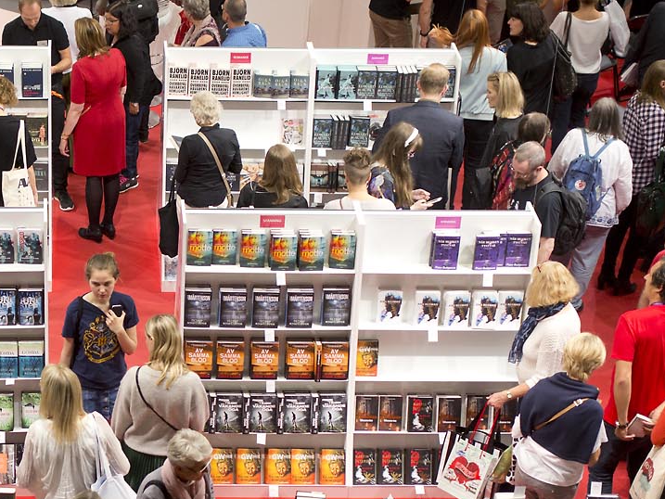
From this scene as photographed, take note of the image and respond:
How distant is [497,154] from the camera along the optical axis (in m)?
10.2

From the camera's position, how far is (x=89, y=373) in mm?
7731

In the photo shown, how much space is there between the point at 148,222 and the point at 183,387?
5143 mm

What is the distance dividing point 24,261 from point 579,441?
123 inches

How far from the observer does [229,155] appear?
9975 millimetres

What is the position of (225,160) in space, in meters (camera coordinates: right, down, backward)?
(-0.71, -0.59, -9.96)

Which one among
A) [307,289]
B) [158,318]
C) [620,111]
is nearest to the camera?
[158,318]

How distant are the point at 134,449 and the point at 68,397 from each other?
0.75m

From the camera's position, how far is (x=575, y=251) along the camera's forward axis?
992cm

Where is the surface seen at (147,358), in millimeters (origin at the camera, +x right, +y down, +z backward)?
(-1019, 601, -8199)

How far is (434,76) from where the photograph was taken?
1011cm

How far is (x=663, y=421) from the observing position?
290 inches

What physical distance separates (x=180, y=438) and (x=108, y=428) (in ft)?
2.43

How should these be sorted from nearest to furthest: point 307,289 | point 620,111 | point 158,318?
1. point 158,318
2. point 307,289
3. point 620,111

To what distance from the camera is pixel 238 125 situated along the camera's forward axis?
11196mm

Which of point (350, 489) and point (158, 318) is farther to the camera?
point (350, 489)

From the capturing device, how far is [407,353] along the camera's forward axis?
8754mm

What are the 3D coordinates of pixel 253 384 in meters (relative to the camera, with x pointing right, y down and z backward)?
(-0.45, 0.78, -8.57)

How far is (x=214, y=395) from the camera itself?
27.9 feet

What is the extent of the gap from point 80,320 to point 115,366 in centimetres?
36

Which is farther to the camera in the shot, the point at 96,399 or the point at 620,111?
the point at 620,111

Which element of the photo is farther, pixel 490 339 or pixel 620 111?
pixel 620 111

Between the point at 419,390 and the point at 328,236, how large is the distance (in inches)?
43.8
